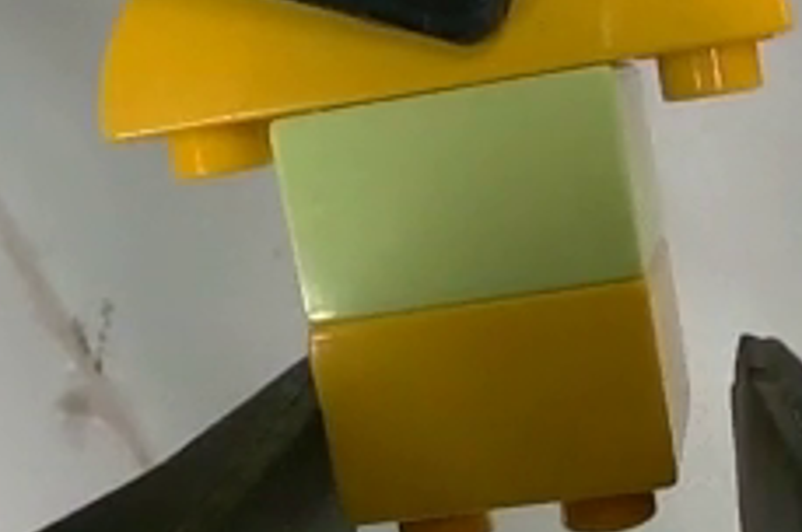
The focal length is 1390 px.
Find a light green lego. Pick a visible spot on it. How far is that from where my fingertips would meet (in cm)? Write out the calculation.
Where the fingertips would meet: pixel (546, 375), depth ≈ 14.9 cm
Light green lego: pixel (506, 187), depth ≈ 12.1 cm
Forward = object depth - fingertip depth = 12.1 - 14.9 = -2.8 cm
Right of the fingertips ≈ -0.3 cm
Down from the fingertips ≈ -2.0 cm
Distance = √(forward² + right² + down²) = √((-2.8)² + (-0.3)² + (-2.0)²) = 3.5 cm
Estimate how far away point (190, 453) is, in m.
0.11
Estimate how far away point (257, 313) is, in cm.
30.5
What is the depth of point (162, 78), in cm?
12.4
